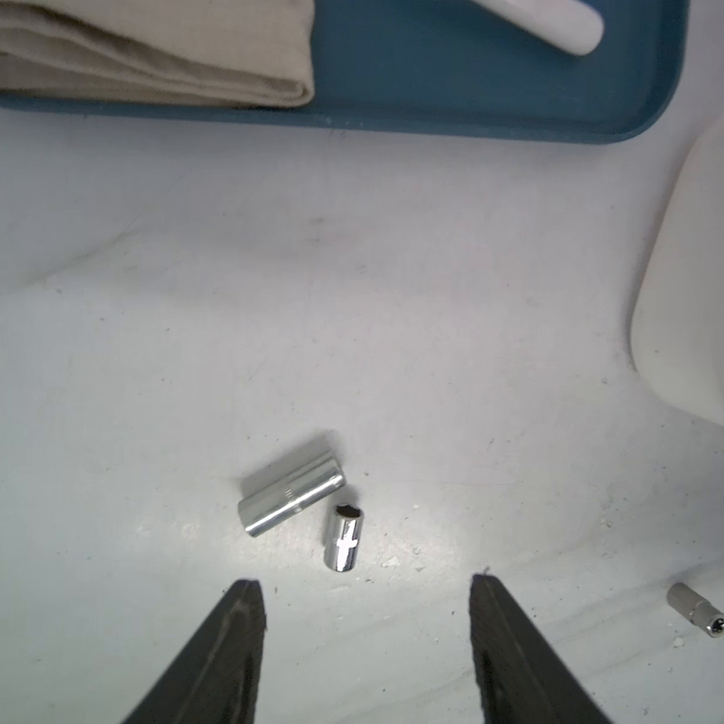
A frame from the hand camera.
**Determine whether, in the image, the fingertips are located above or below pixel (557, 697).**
above

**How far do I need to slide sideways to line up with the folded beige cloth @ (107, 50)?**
77 mm left

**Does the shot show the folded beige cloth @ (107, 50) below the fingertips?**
no

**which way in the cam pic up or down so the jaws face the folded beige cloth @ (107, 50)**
up

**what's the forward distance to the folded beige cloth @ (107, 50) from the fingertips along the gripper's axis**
~94 mm

